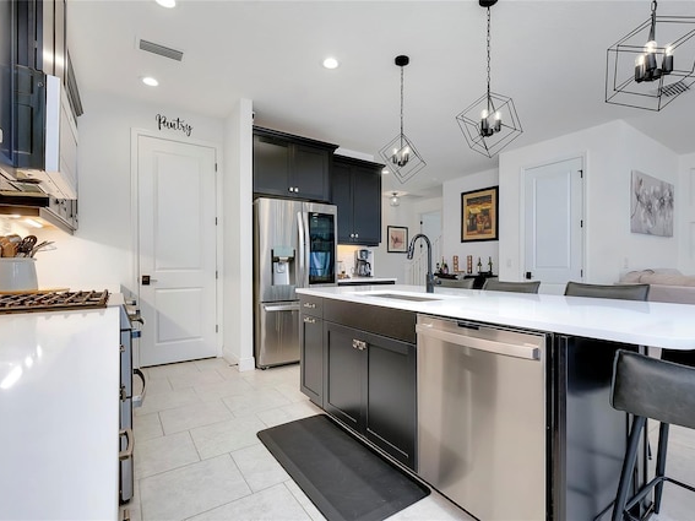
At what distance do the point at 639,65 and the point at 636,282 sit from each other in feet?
8.62

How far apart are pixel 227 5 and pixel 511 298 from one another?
261 centimetres

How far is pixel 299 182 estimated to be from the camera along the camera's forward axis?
13.8ft

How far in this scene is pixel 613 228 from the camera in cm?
396

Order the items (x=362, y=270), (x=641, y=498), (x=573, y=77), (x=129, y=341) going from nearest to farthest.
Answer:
(x=641, y=498) < (x=129, y=341) < (x=573, y=77) < (x=362, y=270)

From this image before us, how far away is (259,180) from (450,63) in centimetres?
223

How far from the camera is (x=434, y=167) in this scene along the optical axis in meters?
5.93

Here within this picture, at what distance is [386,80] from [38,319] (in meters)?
3.06

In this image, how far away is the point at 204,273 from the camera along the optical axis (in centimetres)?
414

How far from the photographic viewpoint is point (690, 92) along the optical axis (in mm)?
3296

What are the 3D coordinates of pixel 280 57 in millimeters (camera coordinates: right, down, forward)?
(-552, -1682, 2926)

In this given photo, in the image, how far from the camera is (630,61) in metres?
2.86

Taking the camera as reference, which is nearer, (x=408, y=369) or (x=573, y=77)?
(x=408, y=369)

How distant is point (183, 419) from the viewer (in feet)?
8.44

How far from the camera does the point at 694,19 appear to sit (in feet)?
7.56

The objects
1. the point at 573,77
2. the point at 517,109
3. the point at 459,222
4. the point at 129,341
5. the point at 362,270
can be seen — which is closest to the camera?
the point at 129,341

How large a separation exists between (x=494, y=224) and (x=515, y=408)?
5118 millimetres

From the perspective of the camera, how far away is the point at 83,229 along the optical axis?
354 centimetres

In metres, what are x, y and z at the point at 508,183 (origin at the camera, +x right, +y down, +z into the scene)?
(2.37, -1.14, 5.08)

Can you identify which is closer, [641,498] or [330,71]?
[641,498]

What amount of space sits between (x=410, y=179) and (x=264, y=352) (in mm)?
4446

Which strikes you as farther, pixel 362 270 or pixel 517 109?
pixel 362 270

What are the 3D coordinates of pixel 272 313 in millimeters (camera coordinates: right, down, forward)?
(-778, 553, 3723)
